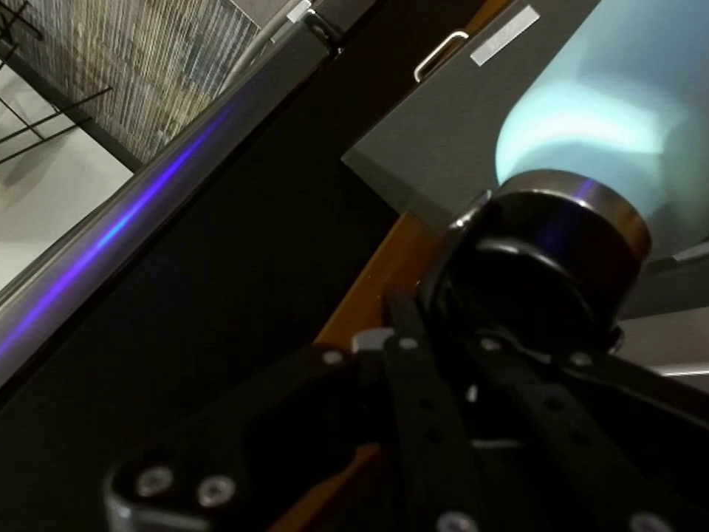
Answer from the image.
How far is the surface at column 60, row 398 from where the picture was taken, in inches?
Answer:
about 21.6in
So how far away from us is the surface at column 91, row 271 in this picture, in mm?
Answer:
about 594mm
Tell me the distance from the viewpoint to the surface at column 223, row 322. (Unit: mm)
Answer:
about 636mm
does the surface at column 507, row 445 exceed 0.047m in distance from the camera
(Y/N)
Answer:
Y
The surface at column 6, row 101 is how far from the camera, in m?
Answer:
about 2.724m
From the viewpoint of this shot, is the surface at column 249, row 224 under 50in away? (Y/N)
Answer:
Y
